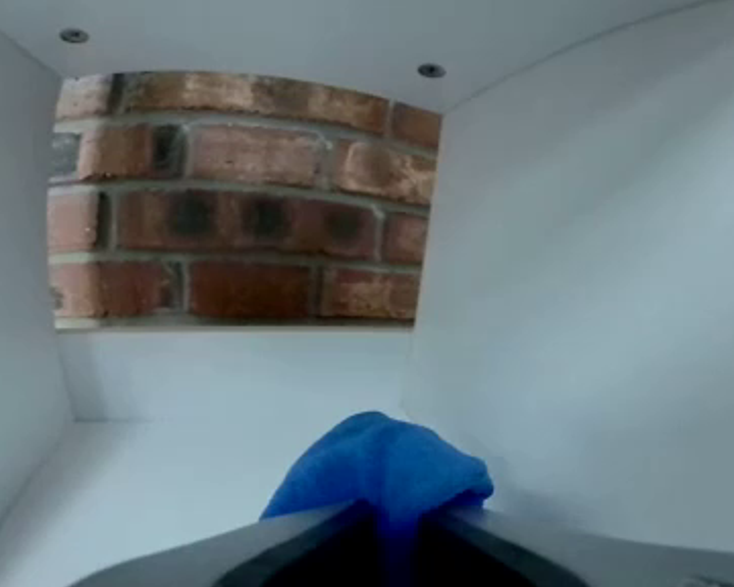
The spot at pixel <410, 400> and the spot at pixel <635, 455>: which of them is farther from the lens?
spot at pixel <410, 400>
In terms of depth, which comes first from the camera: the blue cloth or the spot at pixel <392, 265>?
blue cloth
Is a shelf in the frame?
Yes.
